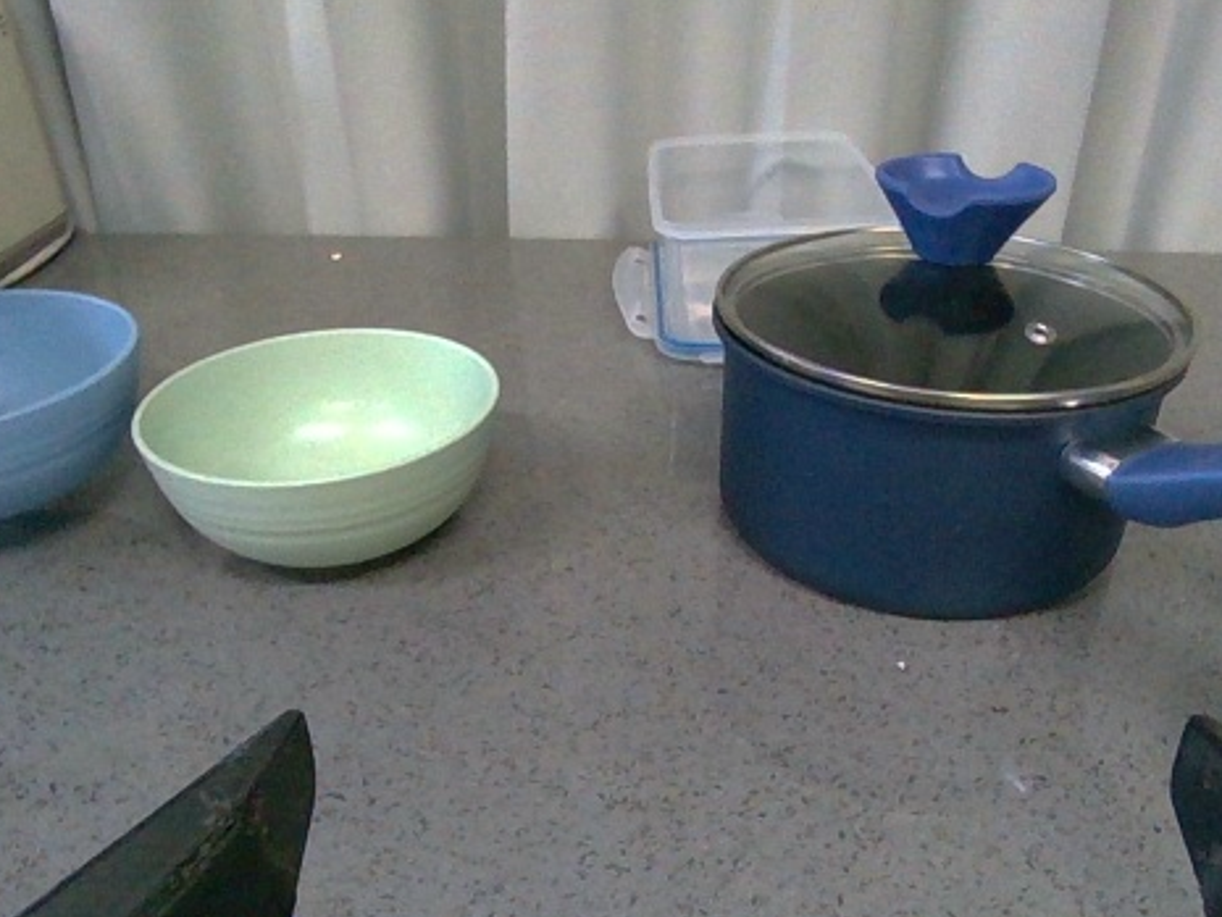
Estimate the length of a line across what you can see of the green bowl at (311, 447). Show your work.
Actual size ≈ 12.3 cm
Edge pixels: (137, 447), (487, 447)
Size in the image = 487 − 137 = 350 px
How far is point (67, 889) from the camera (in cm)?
7.4
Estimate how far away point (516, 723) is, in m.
0.320
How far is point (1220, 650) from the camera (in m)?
0.350
